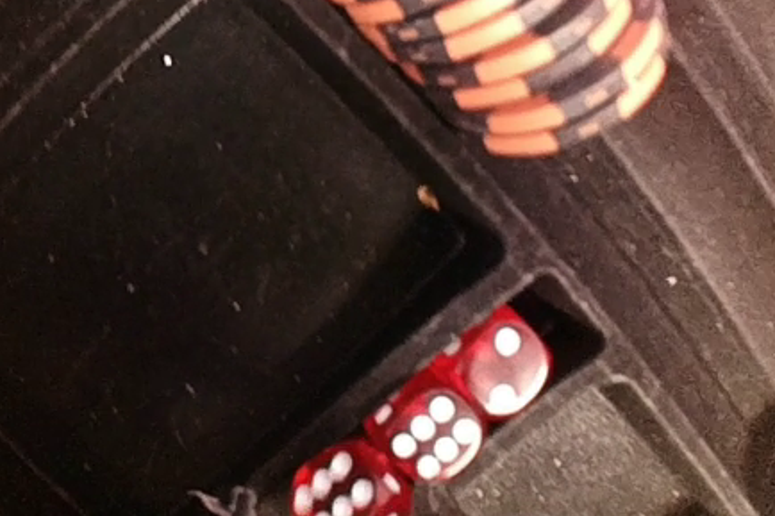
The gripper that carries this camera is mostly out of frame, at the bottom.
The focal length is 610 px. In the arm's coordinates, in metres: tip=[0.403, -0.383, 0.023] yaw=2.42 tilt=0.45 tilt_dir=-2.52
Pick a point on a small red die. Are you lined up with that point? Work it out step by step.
Small red die: pixel (349, 495)
Where the gripper would land: (332, 507)
Error right in the picture ~ 0.003 m
Error up in the picture ~ 0.004 m
Picture right, in the arm's axes = (cos(yaw), sin(yaw)) = (cos(2.42), sin(2.42)) = (-0.751, 0.661)
Picture up, in the arm's axes = (-sin(yaw), cos(yaw)) = (-0.661, -0.751)
Move = error right * picture right + error up * picture up = 0.003 * (-0.751, 0.661) + 0.004 * (-0.661, -0.751) = (-0.005, -0.001) m
Target = tip + move = (0.403, -0.383) + (-0.005, -0.001) = (0.398, -0.384) m
Length of the move = sqrt((-0.005)**2 + (-0.001)**2) = 0.005 m
Lined up (within 0.02 m)? 0.005 < 0.02, so yes
